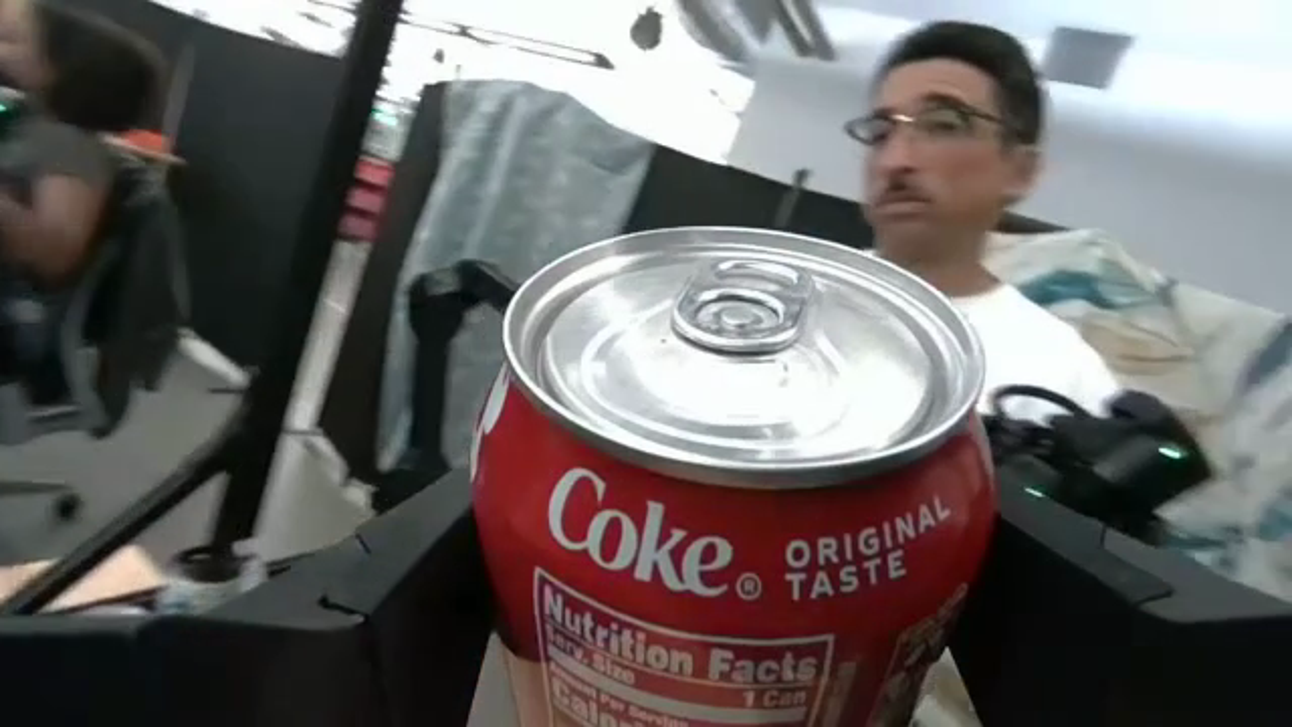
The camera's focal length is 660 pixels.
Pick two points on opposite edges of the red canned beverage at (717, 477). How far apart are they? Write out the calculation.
Real size ≈ 6.2 cm
Opposite edges: (473, 477), (990, 477)
Size in the image = 990 - 473 = 517 px
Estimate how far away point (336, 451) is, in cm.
278.6
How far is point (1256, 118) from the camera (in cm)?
242.9
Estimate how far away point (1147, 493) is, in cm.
34.9
